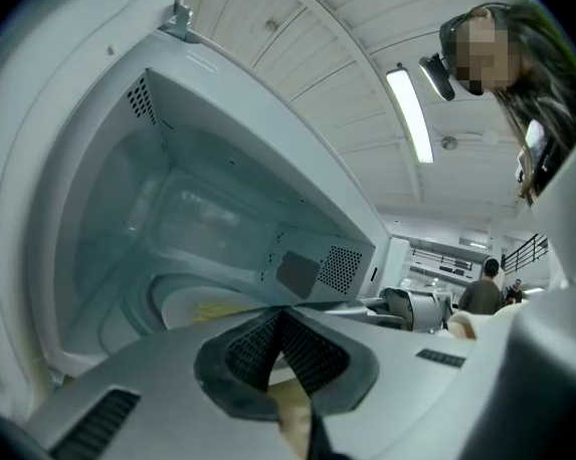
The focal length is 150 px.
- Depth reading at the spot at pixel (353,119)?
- 6.2 ft
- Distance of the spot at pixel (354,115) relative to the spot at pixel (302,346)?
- 8.7 ft
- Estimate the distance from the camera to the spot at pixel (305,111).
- 7.1 ft
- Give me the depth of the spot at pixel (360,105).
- 5.4 ft
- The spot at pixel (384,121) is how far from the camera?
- 5.4 ft
